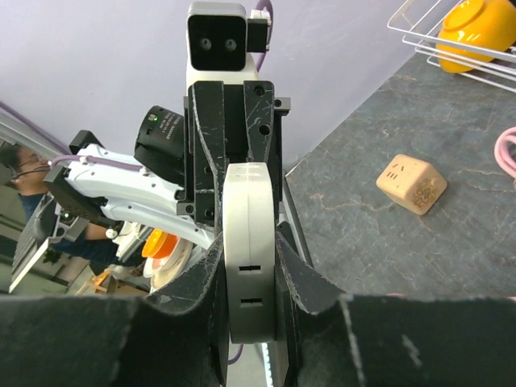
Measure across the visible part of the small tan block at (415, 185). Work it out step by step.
Real size ≈ 7.6 cm
Edges: (389, 164), (435, 201)
Size in the image = √((435 - 389)² + (201 - 164)²) = 59 px
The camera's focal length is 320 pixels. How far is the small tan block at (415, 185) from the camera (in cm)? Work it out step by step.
Distance from the camera = focal length · real size / size in the image = 320 · 7.6 / 59 = 41.2 cm
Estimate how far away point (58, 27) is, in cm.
59.3
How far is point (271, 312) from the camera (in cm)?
11.2
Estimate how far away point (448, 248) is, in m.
0.375
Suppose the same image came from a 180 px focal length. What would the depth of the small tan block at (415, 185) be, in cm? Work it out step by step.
Distance from the camera = focal length · real size / size in the image = 180 · 7.6 / 59 = 23.2 cm
